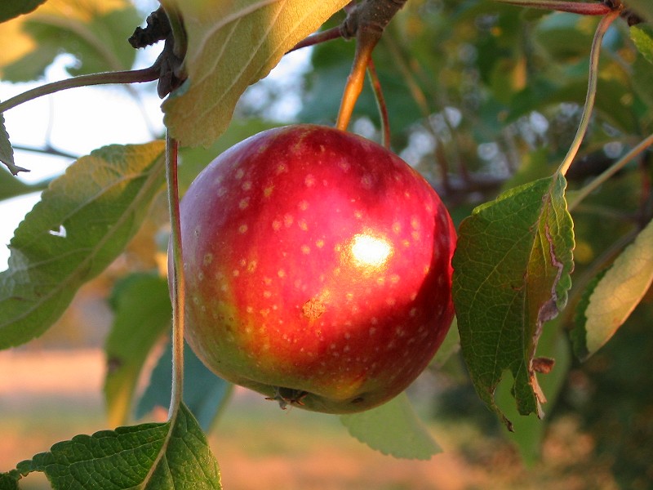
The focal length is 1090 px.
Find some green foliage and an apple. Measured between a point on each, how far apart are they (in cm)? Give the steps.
Green foliage: at (512, 284), depth ~ 26.7 cm
Apple: at (315, 269), depth ~ 26.6 cm
Offset in the image plane ~ 4.8 cm
Depth offset = 26.7 - 26.6 = 0.1 cm
Straight-line distance = sqrt(offset in the image plane**2 + depth offset**2) = sqrt(4.8**2 + 0.1**2) = 4.8 cm
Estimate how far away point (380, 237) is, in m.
0.271
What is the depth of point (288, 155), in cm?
27.9
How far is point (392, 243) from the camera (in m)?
0.272
